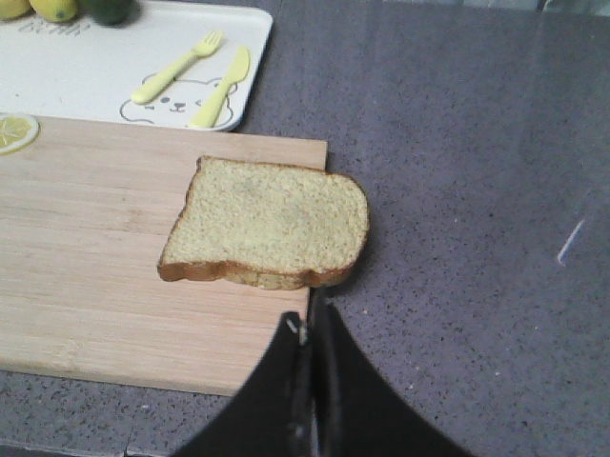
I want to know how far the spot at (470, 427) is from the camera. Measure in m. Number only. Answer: 0.284
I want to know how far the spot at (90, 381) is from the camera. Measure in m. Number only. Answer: 0.298
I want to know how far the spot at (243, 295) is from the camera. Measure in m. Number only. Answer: 0.325
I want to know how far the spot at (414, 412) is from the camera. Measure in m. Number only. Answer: 0.071
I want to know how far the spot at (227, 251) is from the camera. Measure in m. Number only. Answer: 0.327
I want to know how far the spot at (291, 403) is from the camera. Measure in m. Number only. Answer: 0.074
